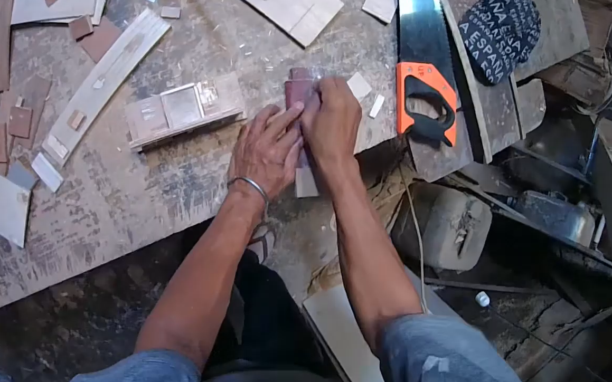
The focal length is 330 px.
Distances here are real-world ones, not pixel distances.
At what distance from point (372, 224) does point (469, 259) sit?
92.9cm

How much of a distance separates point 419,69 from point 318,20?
0.189 m

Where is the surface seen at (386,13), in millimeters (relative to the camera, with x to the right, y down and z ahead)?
(142, -306, 490)

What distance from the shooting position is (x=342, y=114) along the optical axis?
16.06 inches

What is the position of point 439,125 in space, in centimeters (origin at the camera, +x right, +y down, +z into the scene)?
(23.8, -11.3, 53.6)

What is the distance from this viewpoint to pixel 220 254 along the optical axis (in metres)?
0.370

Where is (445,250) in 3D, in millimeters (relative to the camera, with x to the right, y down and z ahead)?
(496, 217, 1072)

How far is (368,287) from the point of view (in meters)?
0.371

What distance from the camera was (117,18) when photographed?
38.6cm

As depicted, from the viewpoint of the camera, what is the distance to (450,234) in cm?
106.2

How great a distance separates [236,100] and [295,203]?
850 millimetres

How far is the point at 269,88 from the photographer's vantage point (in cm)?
47.3

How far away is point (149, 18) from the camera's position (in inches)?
15.37

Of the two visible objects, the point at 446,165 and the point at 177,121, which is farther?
the point at 446,165

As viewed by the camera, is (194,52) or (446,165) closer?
(194,52)

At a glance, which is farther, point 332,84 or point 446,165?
point 446,165

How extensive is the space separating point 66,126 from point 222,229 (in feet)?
0.977

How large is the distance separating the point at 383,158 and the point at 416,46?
798 mm

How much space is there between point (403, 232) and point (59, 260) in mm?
1188

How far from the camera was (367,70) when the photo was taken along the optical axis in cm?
50.9

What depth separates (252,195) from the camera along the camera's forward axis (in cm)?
44.7
